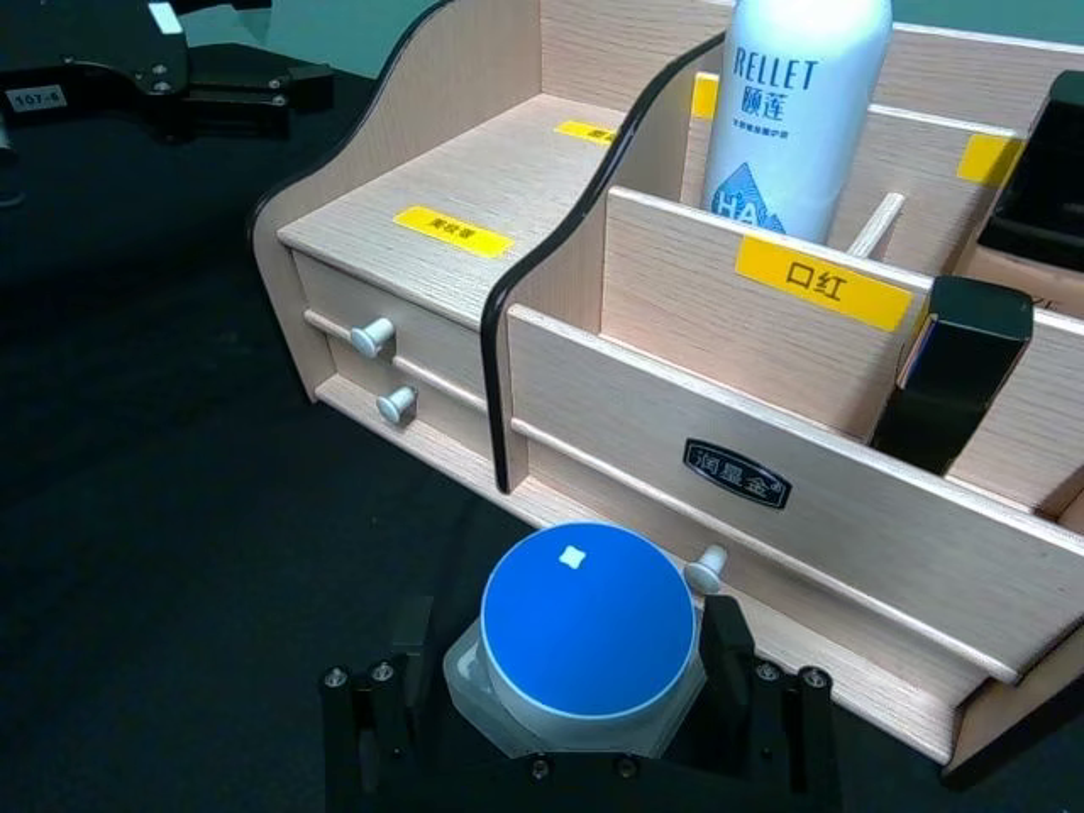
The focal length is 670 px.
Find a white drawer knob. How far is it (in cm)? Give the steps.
Pixel: (370, 337)
Endpoints: (354, 346), (394, 331)
Span in the image = √((394 − 354)² + (346 − 331)²) = 43 px
Physical span ≈ 1.6 cm
Depth = focal length × physical span ÷ span in the image = 670 × 1.6 ÷ 43 = 24.9 cm
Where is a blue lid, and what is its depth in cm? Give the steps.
Pixel: (588, 617)
Endpoints: (481, 619), (695, 619)
Span in the image = 695 − 481 = 214 px
Physical span ≈ 5.2 cm
Depth = focal length × physical span ÷ span in the image = 670 × 5.2 ÷ 214 = 16.3 cm
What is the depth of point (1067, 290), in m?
0.18
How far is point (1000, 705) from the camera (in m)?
0.17
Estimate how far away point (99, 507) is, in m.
0.26
